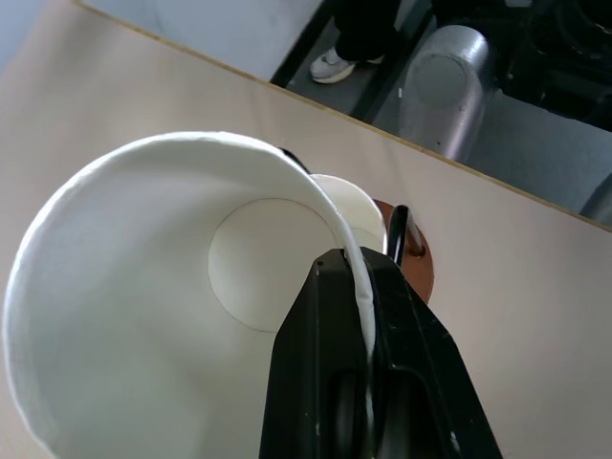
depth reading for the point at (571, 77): 0.34 m
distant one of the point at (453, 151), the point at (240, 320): the point at (453, 151)
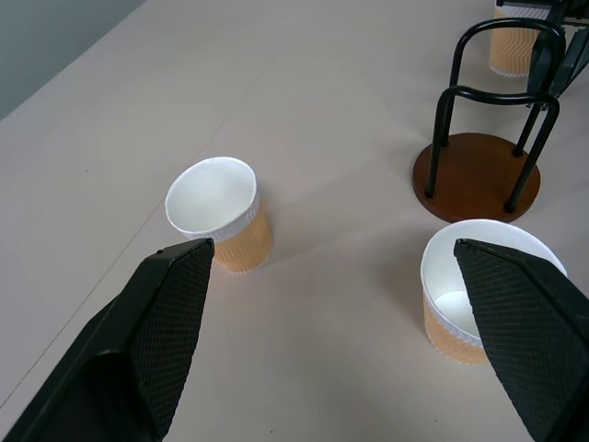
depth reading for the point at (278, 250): 0.34 m
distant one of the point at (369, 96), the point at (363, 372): the point at (369, 96)
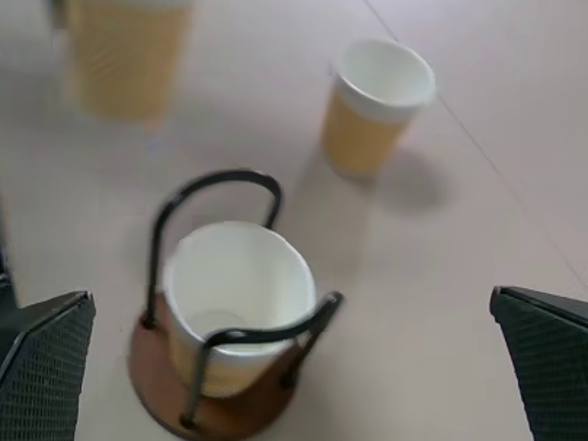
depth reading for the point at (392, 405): 0.37 m
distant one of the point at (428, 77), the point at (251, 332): the point at (428, 77)
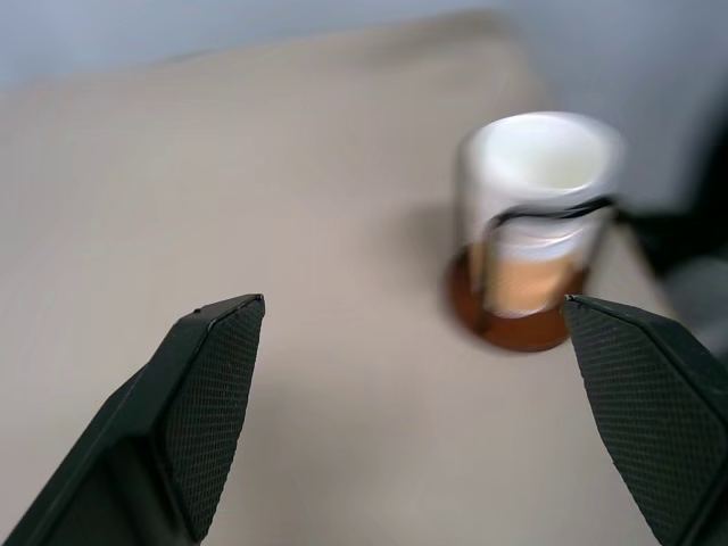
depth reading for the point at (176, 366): 0.07 m
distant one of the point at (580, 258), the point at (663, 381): the point at (580, 258)
